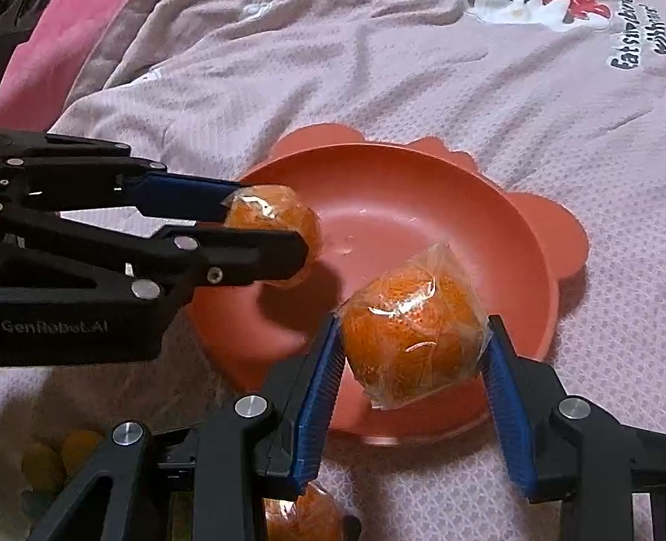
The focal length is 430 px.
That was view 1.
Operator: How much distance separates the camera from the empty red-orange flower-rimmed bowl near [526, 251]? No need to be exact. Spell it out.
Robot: fifteen centimetres
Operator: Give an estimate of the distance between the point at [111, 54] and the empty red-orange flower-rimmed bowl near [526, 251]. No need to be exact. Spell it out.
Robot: forty centimetres
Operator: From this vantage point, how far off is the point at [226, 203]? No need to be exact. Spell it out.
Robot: seventeen centimetres
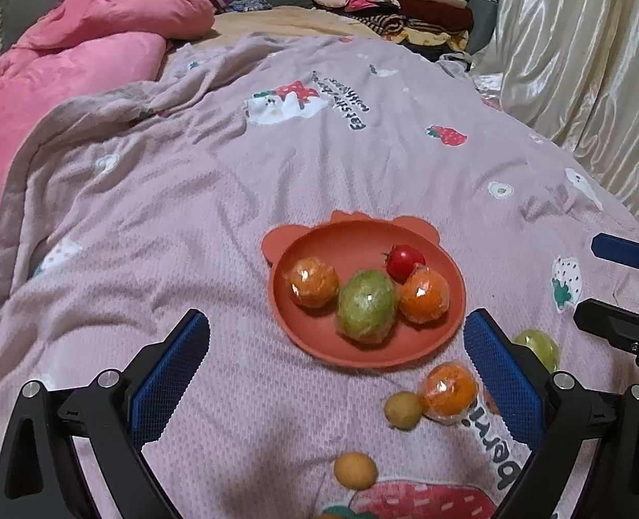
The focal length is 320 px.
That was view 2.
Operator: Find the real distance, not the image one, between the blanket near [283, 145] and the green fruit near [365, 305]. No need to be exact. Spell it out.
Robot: twenty-three centimetres
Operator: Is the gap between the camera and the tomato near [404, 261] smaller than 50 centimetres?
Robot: yep
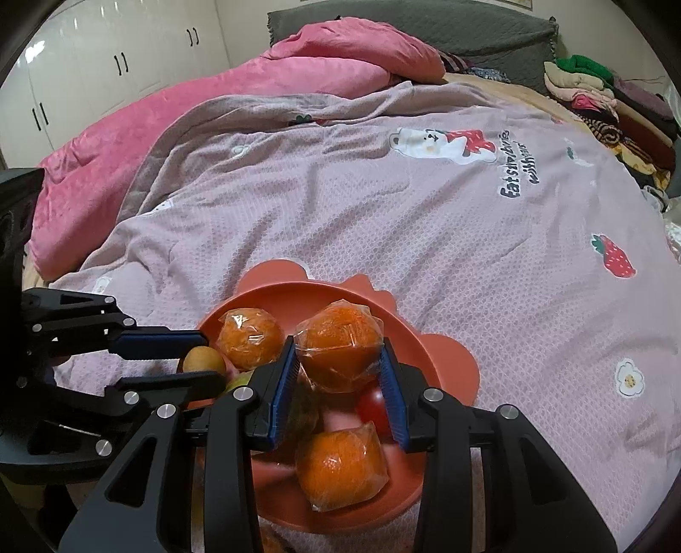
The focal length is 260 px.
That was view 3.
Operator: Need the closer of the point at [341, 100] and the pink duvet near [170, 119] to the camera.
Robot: the pink duvet near [170, 119]
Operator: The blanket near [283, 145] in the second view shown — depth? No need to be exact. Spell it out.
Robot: thirty-six centimetres
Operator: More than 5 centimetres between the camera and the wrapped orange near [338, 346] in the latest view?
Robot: yep
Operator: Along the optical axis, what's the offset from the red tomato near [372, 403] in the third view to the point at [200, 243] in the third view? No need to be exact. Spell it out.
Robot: ten centimetres
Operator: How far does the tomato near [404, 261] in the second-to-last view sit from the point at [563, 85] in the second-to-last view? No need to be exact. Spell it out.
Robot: one hundred fifty-one centimetres
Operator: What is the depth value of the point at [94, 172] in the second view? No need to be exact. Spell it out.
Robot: twenty-nine centimetres
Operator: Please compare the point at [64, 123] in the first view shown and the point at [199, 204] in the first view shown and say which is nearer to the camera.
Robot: the point at [199, 204] in the first view shown
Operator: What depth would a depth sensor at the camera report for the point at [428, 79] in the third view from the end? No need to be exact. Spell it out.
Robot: twenty-five centimetres
